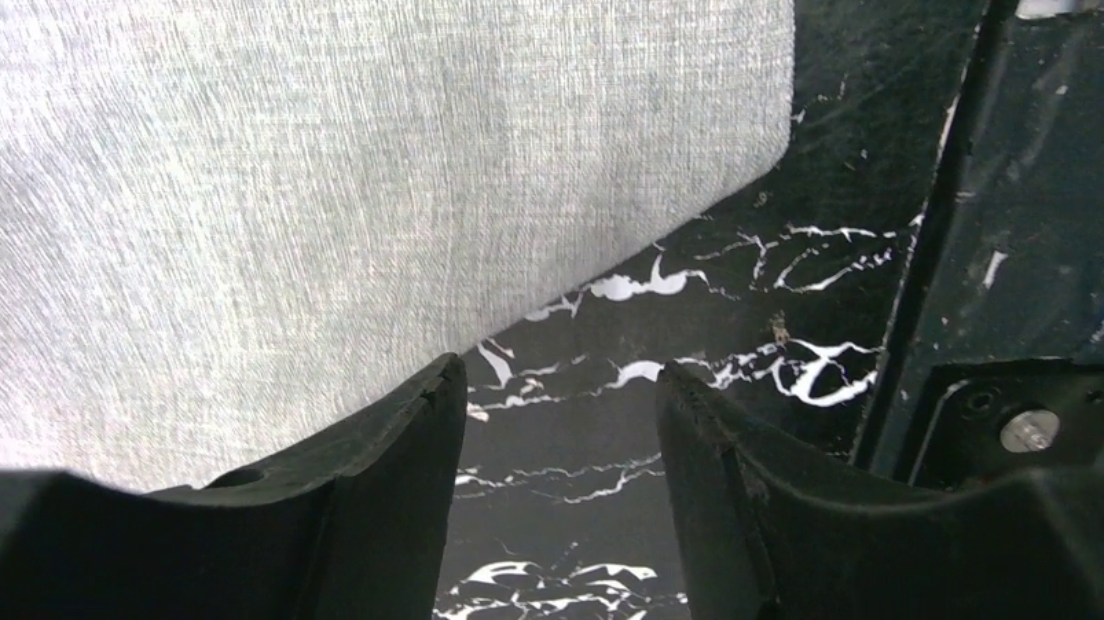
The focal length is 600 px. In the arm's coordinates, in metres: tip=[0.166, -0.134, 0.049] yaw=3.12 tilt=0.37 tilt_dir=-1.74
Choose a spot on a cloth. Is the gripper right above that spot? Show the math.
Cloth: pixel (333, 153)
Where the gripper would land: (553, 296)
Error right in the image ≈ -0.057 m
Error up in the image ≈ 0.045 m
Image right, in the arm's axes = (cos(yaw), sin(yaw)) = (cos(3.12), sin(3.12)) = (-1.000, 0.022)
Image up, in the arm's axes = (-sin(yaw), cos(yaw)) = (-0.022, -1.000)
Move = error right × image right + error up × image up = -0.057 × (-1.000, 0.022) + 0.045 × (-0.022, -1.000) = (0.056, -0.046) m
Goal = tip + move = (0.166, -0.134) + (0.056, -0.046) = (0.222, -0.180) m
Length of the move = √(0.056² + (-0.046)²) = 0.072 m
Lined up (within 0.02 m)? 0.072 ≥ 0.02, so no
